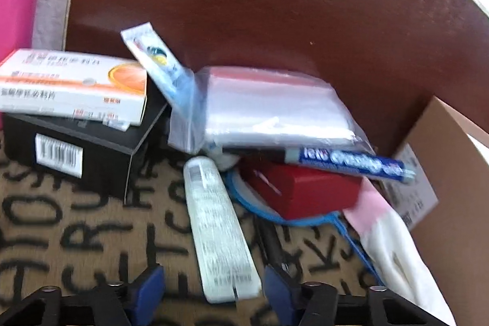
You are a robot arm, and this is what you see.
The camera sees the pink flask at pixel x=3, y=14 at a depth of 15.5cm.
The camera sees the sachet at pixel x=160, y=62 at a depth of 20.8cm.
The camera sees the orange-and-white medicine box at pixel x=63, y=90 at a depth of 15.6cm.
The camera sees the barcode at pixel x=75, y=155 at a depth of 17.1cm.
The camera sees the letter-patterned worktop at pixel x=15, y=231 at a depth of 15.0cm.
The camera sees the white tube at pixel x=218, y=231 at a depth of 18.8cm.
